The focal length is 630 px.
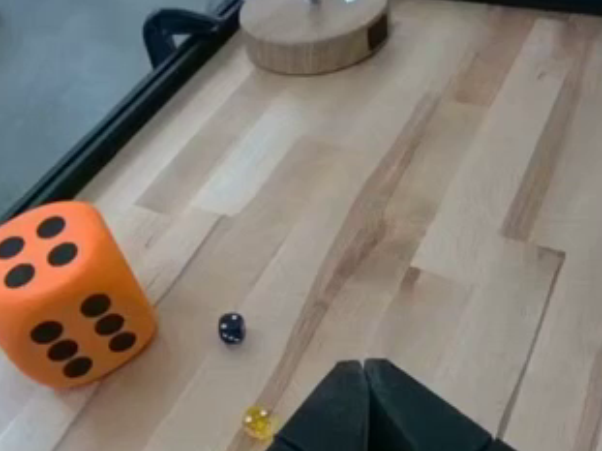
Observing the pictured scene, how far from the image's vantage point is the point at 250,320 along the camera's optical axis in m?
0.39

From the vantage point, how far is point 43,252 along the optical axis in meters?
0.35

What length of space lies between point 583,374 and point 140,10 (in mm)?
2685

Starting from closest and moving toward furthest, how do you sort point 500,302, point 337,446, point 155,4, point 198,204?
point 337,446 → point 500,302 → point 198,204 → point 155,4

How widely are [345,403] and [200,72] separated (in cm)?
55.3

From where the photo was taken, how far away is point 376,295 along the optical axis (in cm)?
39.2

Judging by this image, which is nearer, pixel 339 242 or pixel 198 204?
pixel 339 242

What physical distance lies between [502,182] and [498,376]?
156 mm

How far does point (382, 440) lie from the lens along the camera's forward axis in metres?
0.09

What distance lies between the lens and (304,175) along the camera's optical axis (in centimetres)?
48.0

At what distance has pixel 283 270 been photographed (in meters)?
0.42

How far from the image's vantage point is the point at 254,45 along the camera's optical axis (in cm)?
57.9

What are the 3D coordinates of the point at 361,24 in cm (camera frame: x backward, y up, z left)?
(-55.6, 17.3, -5.2)

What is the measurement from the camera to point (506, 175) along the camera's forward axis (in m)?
0.45

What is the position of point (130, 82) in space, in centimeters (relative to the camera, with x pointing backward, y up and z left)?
(-232.2, 51.5, 61.7)

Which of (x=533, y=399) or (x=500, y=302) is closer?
(x=533, y=399)

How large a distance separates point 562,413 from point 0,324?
29.9 centimetres

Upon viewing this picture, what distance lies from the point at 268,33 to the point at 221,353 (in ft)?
1.02

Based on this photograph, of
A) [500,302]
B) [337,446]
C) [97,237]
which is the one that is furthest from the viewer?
[500,302]

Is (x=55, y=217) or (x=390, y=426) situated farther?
(x=55, y=217)

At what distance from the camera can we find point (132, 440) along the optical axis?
347mm

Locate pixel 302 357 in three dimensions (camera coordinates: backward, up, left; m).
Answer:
(-0.368, -0.078, -0.001)

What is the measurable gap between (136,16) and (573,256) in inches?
101.62
